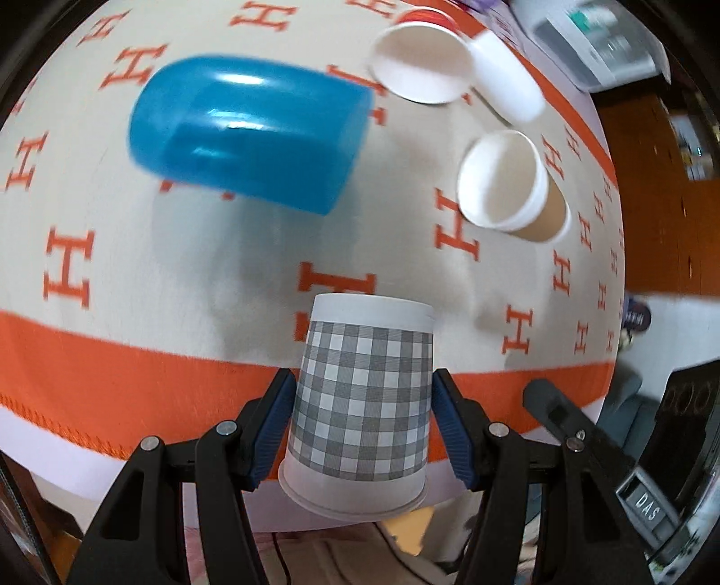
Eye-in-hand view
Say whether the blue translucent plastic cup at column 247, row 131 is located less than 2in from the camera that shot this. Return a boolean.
False
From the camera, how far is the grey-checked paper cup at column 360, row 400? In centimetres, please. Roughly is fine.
9cm
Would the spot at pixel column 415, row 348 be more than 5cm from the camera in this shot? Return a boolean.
True
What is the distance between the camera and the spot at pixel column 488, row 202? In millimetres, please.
174mm
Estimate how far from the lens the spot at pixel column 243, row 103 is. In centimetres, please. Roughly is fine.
8cm
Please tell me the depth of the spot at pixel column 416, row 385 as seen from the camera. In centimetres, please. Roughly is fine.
10cm
